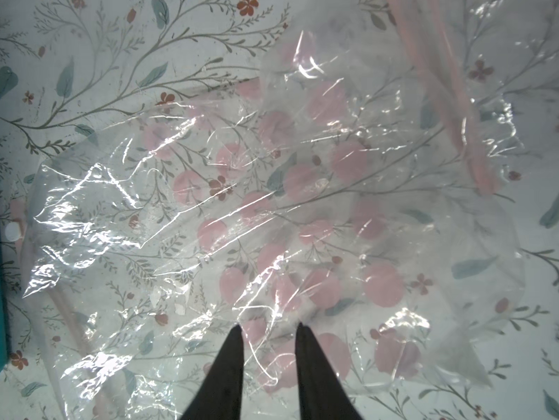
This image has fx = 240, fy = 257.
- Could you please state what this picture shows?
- The picture shows dark gripper fingers over transparent, pink-patterned plastic bags lying on a floral-patterned surface.
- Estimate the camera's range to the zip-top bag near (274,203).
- around 7 inches
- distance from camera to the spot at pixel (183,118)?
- around 7 inches
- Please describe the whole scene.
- Clear plastic bags with pink strips lie on a pale surface decorated with flowers, leaves and branching stems. Pink markings are visible on the plastic, and bright reflections run along its wrinkles. Two dark gripper fingers reach in from the bottom edge, and a teal object is partly visible at the left edge.
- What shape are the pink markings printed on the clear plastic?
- They are round dots.
